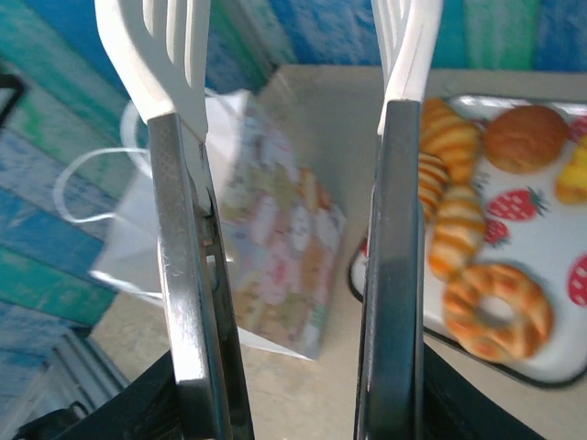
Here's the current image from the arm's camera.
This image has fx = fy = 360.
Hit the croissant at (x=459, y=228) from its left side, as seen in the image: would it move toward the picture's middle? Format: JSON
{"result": "no"}

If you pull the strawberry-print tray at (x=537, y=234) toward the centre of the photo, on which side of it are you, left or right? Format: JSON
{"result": "left"}

